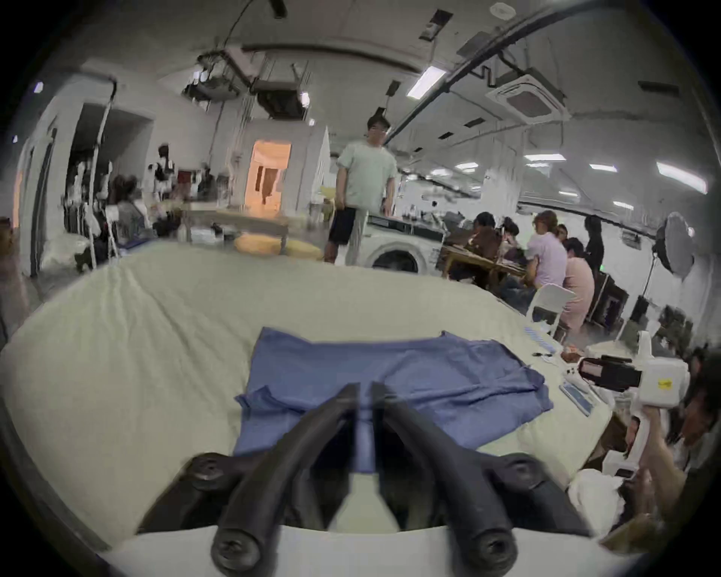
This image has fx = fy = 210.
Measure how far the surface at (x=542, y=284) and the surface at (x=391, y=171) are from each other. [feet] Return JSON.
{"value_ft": 5.2}
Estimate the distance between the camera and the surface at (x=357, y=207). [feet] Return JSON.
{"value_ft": 5.8}
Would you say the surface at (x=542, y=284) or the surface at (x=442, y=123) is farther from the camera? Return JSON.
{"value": "surface at (x=442, y=123)"}
